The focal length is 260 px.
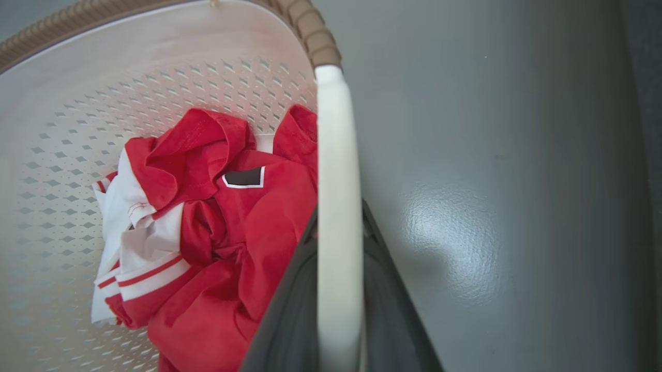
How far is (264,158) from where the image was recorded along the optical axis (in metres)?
0.206

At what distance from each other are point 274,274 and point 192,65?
5.79 inches

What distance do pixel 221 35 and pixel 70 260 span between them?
0.762 feet

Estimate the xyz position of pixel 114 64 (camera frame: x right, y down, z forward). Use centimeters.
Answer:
(-14.1, -8.0, 15.8)

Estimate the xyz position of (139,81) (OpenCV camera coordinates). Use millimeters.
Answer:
(-137, -75, 176)

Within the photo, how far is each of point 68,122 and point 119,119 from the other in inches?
1.39

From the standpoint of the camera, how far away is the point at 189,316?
155 mm

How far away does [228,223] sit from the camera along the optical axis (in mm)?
209

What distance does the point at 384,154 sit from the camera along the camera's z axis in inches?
8.36

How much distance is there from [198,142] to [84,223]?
0.133 meters

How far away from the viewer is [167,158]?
0.674ft

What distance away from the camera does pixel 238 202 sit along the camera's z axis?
7.85 inches

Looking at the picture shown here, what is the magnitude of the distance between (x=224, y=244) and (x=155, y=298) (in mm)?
59

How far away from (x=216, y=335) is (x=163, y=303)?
0.169 ft

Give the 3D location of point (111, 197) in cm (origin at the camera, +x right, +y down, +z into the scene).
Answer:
(-18.8, 0.9, 21.2)

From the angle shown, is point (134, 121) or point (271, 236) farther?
point (134, 121)

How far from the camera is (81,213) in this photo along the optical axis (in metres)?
0.218

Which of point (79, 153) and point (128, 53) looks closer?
point (128, 53)

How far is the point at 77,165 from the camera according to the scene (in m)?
0.212

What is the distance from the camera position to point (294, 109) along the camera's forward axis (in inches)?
7.25
